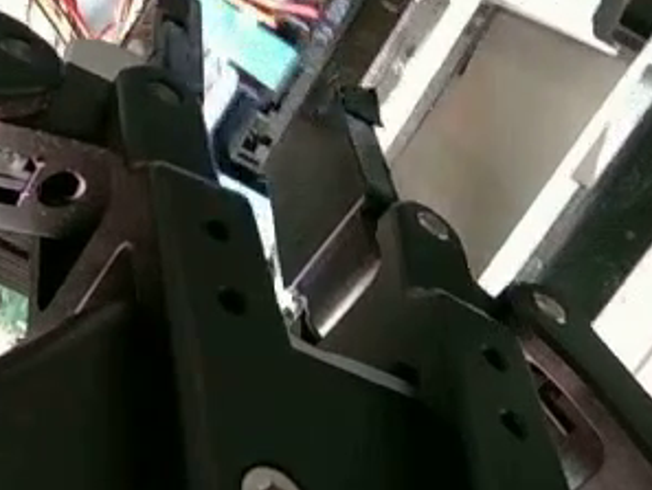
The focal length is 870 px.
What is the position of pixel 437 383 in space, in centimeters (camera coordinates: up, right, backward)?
(-1.4, 1.1, -9.4)

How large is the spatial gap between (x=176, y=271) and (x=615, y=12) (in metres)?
0.152

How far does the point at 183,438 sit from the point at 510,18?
285 mm

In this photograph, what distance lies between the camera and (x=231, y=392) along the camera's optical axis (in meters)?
0.073

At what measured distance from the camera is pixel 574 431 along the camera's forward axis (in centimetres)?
11.5

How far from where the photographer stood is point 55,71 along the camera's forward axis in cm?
10.3

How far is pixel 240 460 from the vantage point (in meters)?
0.067

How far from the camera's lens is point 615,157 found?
209 mm

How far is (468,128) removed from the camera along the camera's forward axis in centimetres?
32.4

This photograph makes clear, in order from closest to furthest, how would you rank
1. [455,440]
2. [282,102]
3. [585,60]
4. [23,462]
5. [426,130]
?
[23,462]
[455,440]
[282,102]
[585,60]
[426,130]

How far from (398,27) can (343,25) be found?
0.046 feet

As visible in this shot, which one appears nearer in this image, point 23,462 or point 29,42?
point 23,462

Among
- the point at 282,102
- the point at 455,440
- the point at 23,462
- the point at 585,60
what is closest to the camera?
the point at 23,462

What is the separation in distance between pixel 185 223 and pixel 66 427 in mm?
26

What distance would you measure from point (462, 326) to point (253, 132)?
0.400 feet

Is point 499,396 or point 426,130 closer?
point 499,396

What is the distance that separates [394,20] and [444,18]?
0.012 metres

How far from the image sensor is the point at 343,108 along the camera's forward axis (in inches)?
5.86

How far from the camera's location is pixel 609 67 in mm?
220

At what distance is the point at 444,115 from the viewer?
1.162 ft

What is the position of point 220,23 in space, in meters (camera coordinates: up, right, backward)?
(0.050, -0.024, -0.190)

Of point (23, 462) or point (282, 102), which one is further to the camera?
point (282, 102)

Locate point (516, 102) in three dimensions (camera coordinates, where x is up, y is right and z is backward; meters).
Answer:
(0.046, 0.061, -0.288)
